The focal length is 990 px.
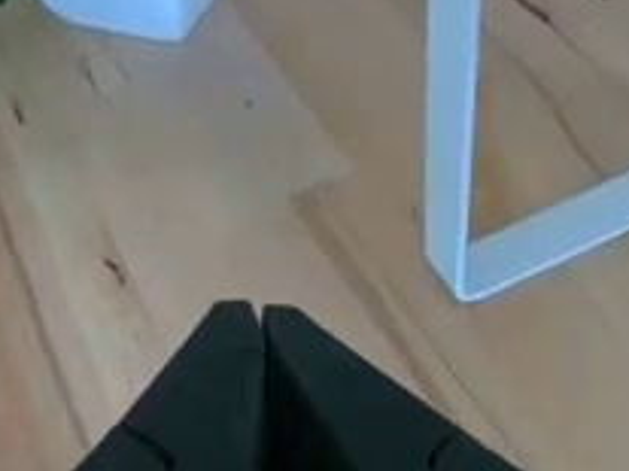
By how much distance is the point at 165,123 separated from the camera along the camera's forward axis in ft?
1.000

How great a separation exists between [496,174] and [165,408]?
215 millimetres

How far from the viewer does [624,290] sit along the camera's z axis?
25.6cm

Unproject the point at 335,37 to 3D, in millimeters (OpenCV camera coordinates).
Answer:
(6, -64, 322)

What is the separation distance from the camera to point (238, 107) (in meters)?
0.306

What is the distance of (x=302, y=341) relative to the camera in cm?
9.3

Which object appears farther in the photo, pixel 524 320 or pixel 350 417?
pixel 524 320

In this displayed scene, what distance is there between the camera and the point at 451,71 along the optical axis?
0.653 feet

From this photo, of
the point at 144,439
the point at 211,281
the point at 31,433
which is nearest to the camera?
the point at 144,439

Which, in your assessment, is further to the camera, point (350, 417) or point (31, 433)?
point (31, 433)

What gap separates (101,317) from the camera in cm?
26.2

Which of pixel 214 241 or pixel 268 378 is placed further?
pixel 214 241

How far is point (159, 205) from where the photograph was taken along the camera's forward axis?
0.284 meters

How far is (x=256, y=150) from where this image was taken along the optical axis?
29.4cm

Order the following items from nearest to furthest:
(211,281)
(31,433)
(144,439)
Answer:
(144,439) → (31,433) → (211,281)

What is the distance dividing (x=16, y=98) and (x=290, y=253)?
11.5 centimetres

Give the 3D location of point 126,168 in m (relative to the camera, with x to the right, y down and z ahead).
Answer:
(-0.057, -0.020, 0.294)

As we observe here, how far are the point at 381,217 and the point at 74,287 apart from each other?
8.6 centimetres

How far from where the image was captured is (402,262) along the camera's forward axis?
0.871 ft

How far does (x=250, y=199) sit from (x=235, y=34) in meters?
0.073

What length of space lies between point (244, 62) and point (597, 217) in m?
0.119

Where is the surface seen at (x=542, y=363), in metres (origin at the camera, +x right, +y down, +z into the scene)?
(0.052, 0.030, 0.245)

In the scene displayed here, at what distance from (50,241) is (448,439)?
8.73 inches
